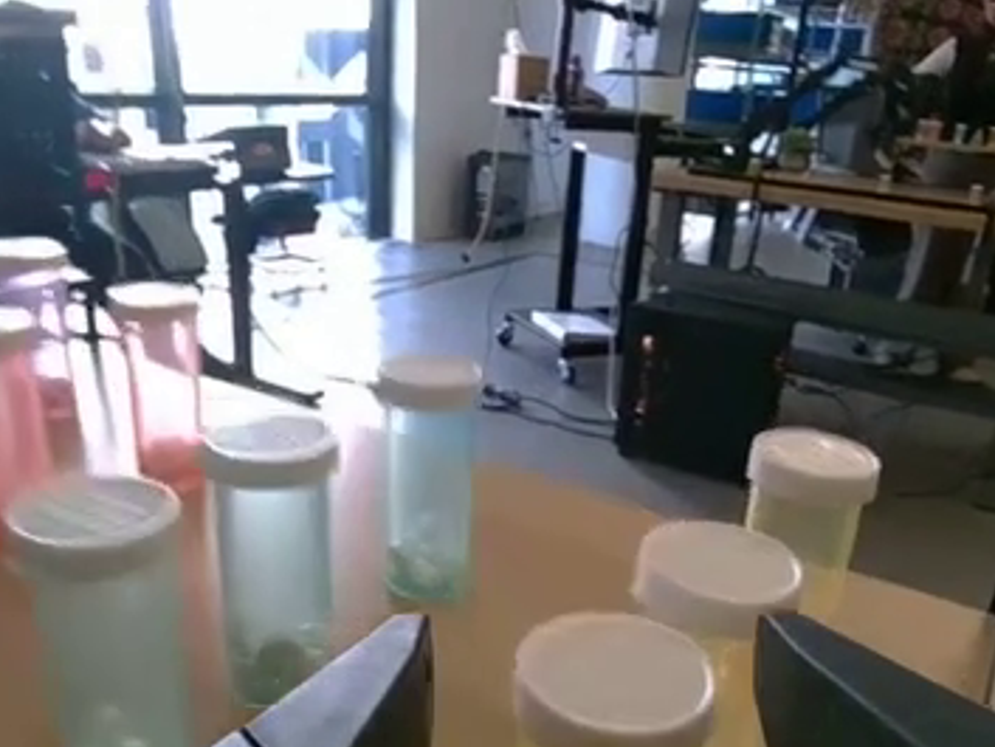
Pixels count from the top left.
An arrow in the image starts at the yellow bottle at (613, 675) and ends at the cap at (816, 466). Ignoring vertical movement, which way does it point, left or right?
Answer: right
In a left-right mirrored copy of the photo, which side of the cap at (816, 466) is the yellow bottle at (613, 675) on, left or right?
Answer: right
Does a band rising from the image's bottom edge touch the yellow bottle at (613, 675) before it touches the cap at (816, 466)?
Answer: yes
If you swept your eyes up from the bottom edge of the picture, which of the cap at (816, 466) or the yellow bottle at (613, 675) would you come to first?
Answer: the yellow bottle
